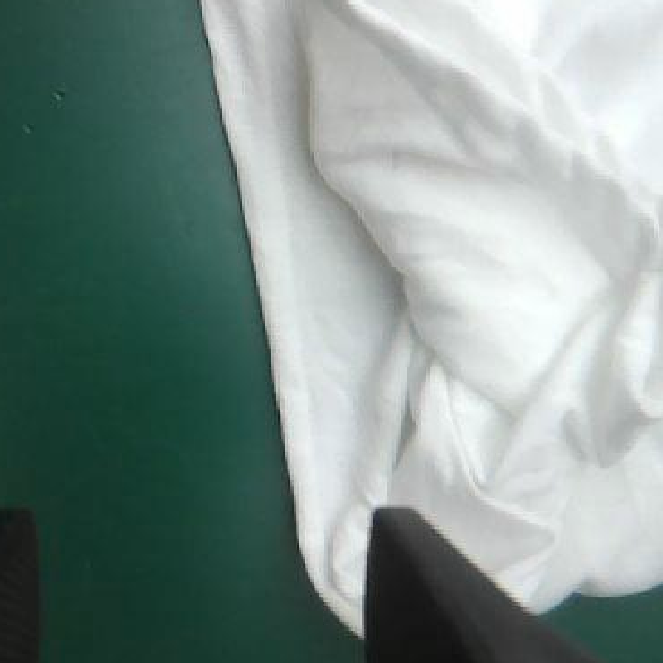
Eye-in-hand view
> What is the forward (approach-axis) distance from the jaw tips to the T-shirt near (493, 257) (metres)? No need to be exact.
Close to 0.13 metres.
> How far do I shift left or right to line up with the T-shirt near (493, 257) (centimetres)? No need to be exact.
Maybe 8 centimetres to the right.
